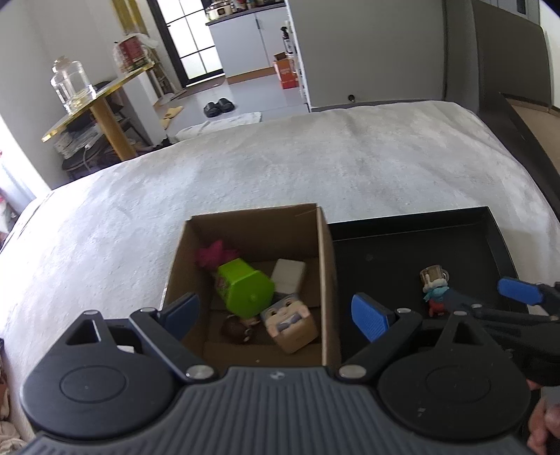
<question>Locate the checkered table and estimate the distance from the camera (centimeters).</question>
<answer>no checkered table visible</answer>
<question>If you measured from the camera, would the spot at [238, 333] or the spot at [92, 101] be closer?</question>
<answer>spot at [238, 333]</answer>
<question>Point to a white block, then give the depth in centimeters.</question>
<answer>[289, 275], 29 cm</answer>
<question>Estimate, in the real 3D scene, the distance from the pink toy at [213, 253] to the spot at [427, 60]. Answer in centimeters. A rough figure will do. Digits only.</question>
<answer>165</answer>
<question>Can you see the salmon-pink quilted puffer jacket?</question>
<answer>no</answer>
